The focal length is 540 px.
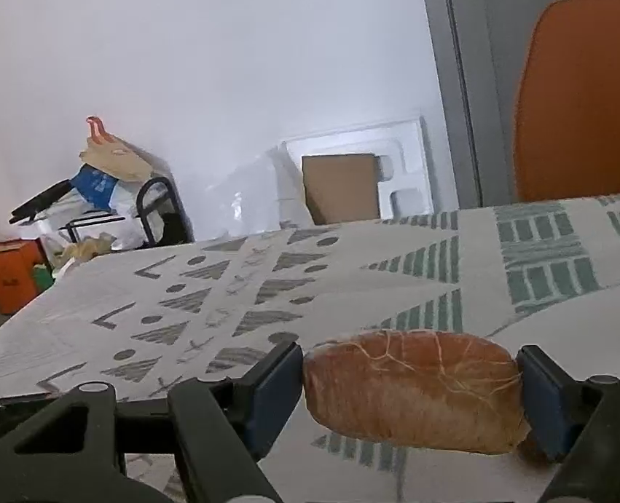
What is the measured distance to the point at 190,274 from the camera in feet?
1.571

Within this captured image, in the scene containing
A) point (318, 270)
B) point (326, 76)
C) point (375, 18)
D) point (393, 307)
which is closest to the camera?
point (393, 307)

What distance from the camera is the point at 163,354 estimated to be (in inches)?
14.24

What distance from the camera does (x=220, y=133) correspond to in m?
1.852

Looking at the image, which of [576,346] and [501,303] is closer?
[576,346]

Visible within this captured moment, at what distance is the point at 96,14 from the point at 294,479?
2.001m

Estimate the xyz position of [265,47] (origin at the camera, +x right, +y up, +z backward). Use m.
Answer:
(-0.159, 0.648, -1.667)

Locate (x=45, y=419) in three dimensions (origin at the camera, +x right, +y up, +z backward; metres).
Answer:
(-0.047, -0.029, -0.083)

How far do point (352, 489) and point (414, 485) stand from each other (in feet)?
0.180

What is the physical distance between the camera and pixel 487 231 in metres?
0.401

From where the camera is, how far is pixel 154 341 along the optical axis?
38.5cm

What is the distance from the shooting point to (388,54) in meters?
1.557

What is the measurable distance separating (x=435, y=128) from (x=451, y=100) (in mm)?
109

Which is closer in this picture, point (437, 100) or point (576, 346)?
point (576, 346)

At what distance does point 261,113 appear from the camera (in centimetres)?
177.1

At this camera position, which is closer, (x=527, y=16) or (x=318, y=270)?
(x=318, y=270)

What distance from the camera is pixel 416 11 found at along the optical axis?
4.834 ft

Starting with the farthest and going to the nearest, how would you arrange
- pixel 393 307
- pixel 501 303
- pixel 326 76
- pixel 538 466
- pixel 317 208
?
1. pixel 317 208
2. pixel 326 76
3. pixel 393 307
4. pixel 501 303
5. pixel 538 466

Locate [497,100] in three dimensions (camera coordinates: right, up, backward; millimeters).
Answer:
(550, 453, -1506)

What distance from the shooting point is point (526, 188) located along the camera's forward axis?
0.570 metres

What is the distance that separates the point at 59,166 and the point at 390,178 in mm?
1412

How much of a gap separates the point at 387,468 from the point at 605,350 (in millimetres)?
111

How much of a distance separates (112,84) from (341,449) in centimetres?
195.8
